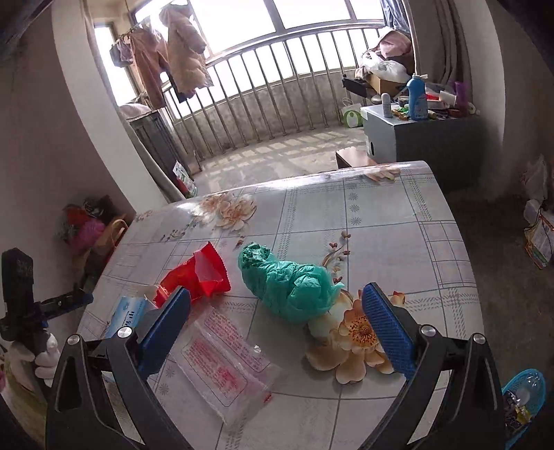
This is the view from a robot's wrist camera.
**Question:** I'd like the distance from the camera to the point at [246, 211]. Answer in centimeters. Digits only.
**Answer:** 37.1

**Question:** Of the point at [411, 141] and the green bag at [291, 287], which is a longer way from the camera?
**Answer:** point at [411, 141]

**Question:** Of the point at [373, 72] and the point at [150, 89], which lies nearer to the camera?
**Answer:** point at [373, 72]

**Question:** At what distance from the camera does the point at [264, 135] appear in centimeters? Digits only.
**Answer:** 220.4

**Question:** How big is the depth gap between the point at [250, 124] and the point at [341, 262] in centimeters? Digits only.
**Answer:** 188.5

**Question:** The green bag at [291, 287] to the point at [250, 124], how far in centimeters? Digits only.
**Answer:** 229.0

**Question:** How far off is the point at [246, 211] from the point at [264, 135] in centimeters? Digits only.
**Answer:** 208.9

